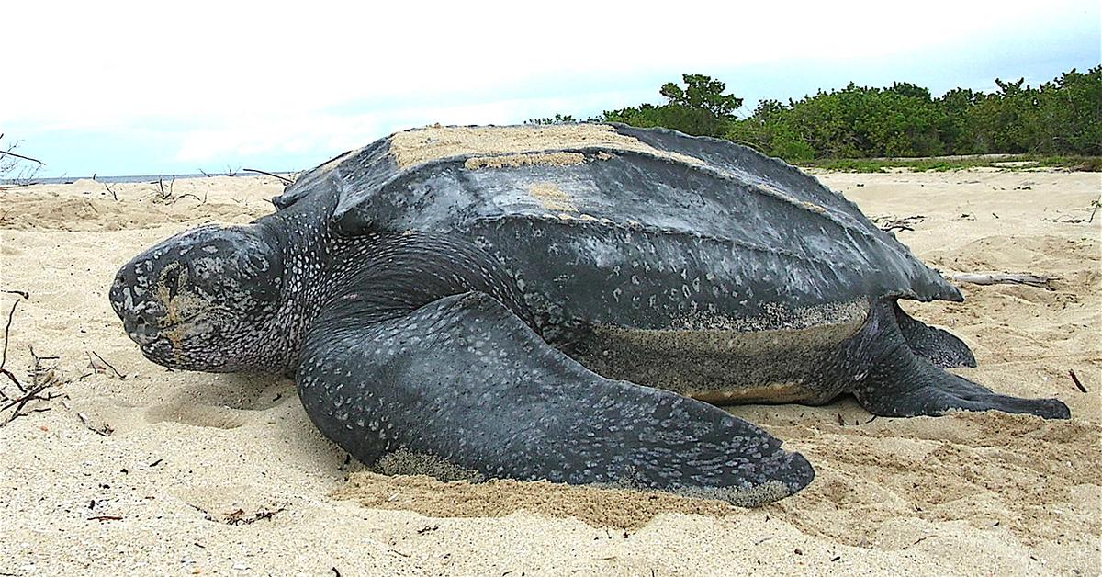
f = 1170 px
Out of the leatherback sea turtle and the driftwood at (1003, 278), closest to the camera is the leatherback sea turtle.
The longest side of the leatherback sea turtle is approximately 1.87 m.
